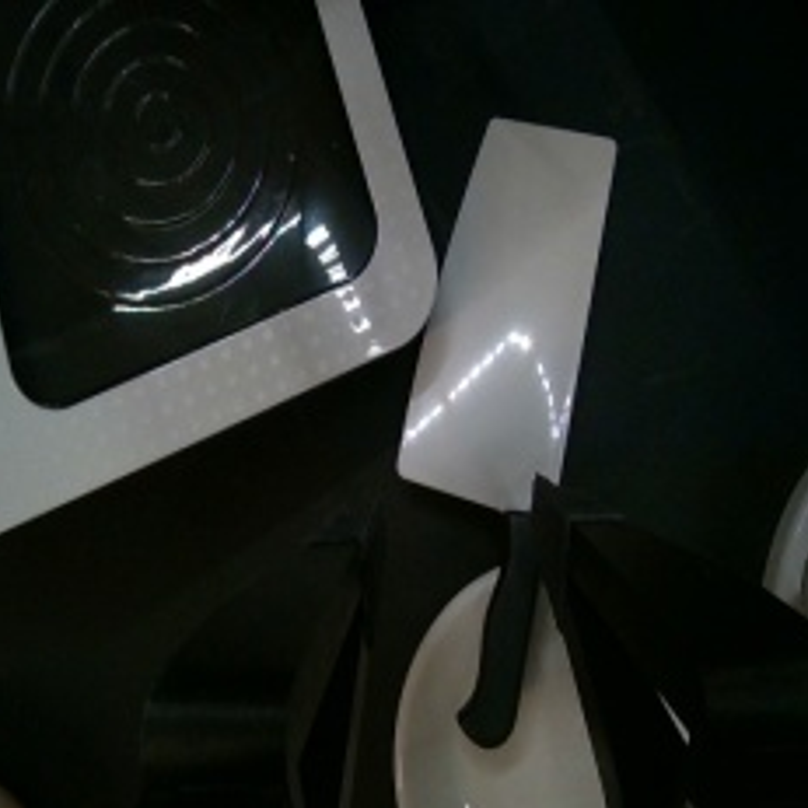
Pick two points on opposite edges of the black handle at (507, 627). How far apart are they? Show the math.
Physical size ≈ 1.3 cm
Endpoints: (489, 622), (530, 633)
Size in the image = sqrt((530 - 489)^2 + (633 - 622)^2) = 42 px
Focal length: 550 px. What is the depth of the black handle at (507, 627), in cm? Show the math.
Depth = focal length * physical size / size in the image = 550 * 1.3 / 42 = 17.0 cm
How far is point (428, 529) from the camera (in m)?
0.18
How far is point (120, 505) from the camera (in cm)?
19.5
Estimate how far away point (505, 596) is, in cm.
17.2
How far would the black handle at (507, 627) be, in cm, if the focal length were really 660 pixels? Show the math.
Depth = focal length * physical size / size in the image = 660 * 1.3 / 42 = 20.4 cm
